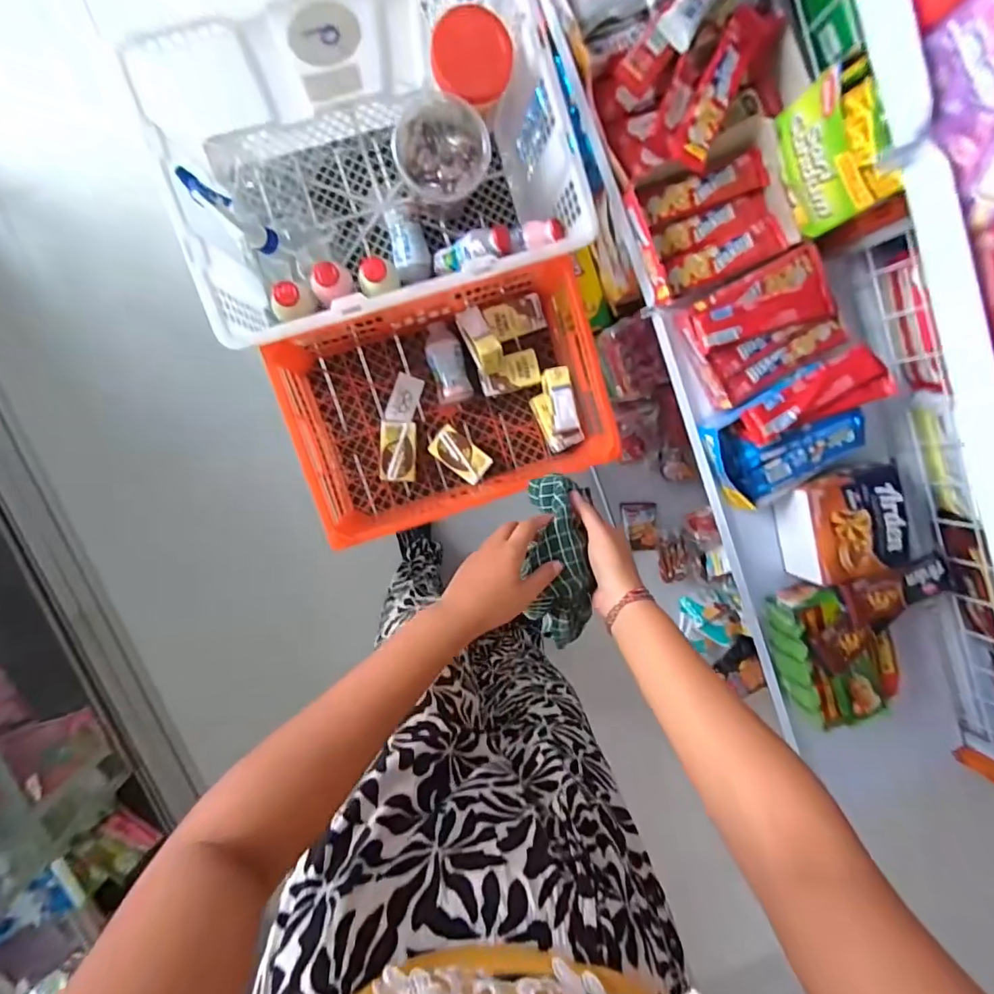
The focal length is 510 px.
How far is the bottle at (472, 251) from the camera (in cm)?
68.8
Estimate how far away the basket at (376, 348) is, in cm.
70.8
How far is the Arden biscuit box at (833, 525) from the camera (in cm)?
71.8
